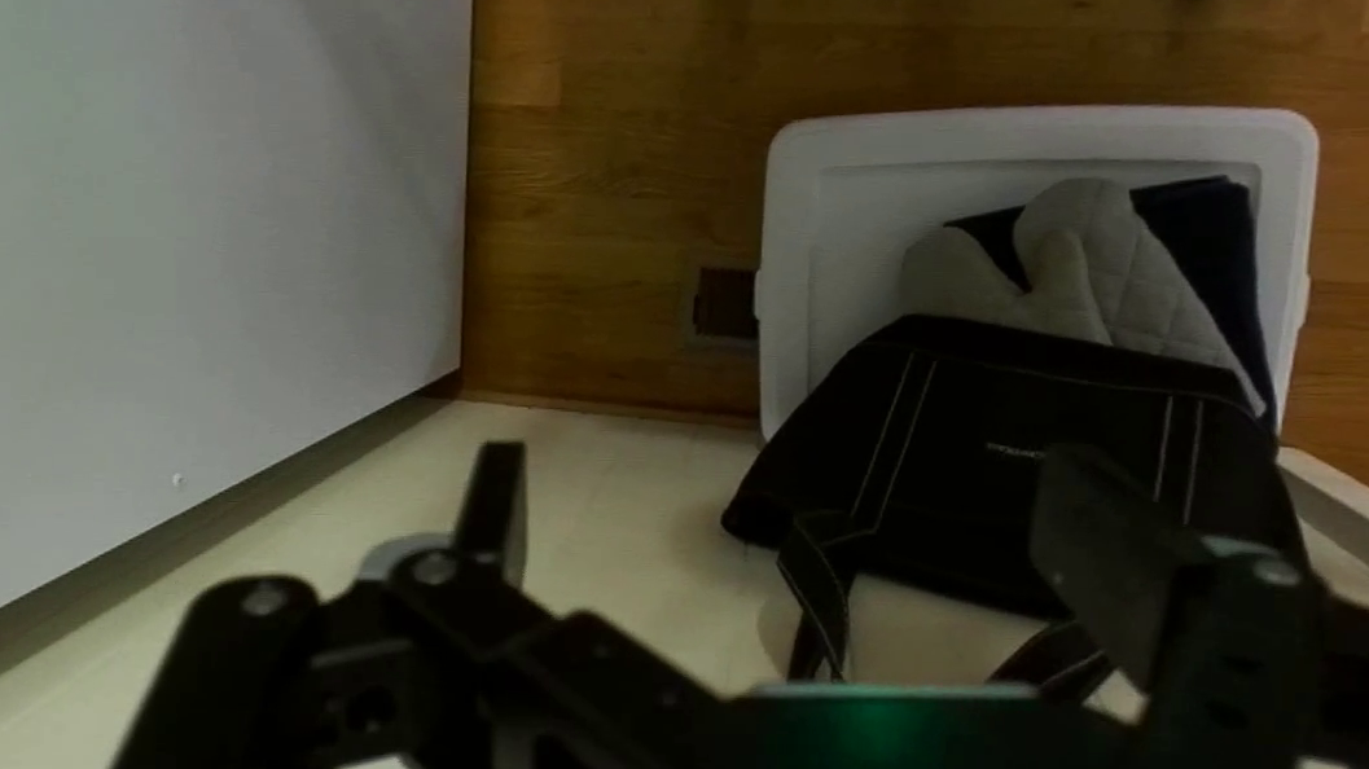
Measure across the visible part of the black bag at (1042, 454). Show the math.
Actual size: about 48.8 cm
Endpoints: (728, 531), (1247, 405)
Size in the image = sqrt((1247 - 728)^2 + (531 - 405)^2) = 534 px
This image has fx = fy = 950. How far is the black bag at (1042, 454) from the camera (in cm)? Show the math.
Depth = focal length * actual size / size in the image = 950 * 48.8 / 534 = 86.8 cm
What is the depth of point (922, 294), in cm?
105.7
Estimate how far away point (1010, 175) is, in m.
1.05
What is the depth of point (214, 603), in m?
0.11
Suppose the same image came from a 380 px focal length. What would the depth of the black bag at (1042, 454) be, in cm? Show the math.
Depth = focal length * actual size / size in the image = 380 * 48.8 / 534 = 34.7 cm
